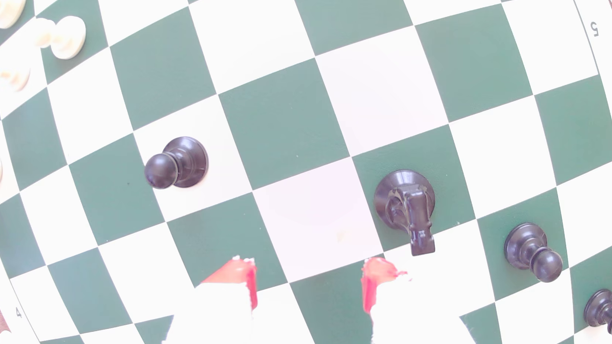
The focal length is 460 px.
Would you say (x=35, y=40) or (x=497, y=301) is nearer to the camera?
(x=35, y=40)

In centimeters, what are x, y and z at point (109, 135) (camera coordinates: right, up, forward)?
(-7.8, 1.5, 16.4)

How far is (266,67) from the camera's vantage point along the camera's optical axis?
0.156 metres

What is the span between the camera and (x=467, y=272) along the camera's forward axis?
0.161 metres

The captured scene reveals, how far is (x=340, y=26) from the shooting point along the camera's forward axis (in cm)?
15.2

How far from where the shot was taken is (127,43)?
158 mm

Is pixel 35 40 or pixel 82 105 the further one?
pixel 82 105

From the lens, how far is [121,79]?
0.527ft

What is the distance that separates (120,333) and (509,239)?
0.552ft

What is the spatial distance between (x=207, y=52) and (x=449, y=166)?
96 mm

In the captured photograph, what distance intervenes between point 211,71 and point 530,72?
118 millimetres

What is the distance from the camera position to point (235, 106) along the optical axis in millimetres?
159

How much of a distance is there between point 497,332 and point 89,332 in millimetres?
183

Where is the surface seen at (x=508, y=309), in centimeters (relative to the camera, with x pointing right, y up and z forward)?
(8.2, -5.6, 16.2)

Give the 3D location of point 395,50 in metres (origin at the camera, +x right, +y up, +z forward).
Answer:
(0.031, 0.043, 0.152)

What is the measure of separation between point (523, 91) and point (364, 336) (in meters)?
0.112

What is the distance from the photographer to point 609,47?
143 millimetres

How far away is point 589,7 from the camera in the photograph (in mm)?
141

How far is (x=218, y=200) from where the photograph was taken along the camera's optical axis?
16.4 cm

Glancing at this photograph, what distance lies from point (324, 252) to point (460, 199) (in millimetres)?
53
